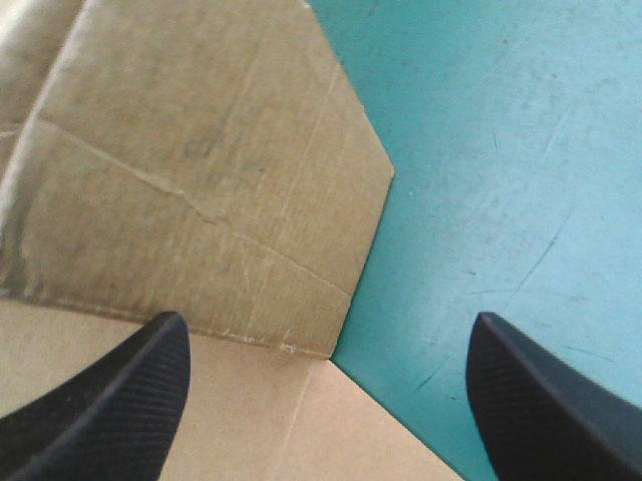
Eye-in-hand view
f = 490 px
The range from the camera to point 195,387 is twenty-six centimetres.
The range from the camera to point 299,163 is sixteen centimetres.
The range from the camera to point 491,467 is twenty-one centimetres.
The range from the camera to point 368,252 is twenty-five centimetres.
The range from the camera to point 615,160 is twenty-two centimetres.
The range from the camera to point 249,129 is thirteen centimetres.
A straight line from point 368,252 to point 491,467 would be eleven centimetres long.
